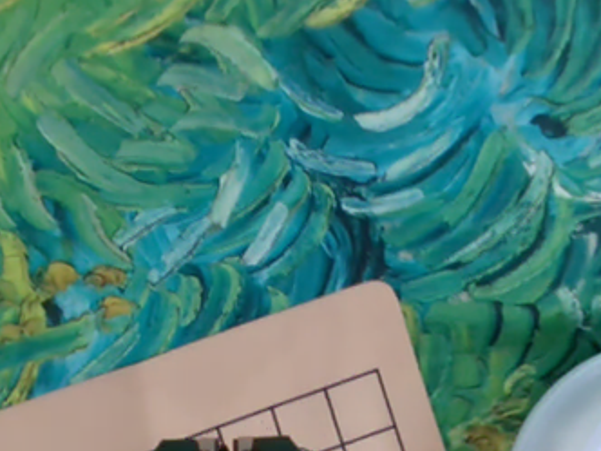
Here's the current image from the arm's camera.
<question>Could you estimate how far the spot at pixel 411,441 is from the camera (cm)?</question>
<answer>Close to 33.5 centimetres.</answer>
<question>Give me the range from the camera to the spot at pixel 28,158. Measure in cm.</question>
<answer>Around 29.7 centimetres.</answer>
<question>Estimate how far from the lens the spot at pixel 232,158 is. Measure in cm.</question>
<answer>31.6 centimetres from the camera.</answer>
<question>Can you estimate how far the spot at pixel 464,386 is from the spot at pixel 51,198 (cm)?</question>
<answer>Estimated: 18.2 centimetres.</answer>
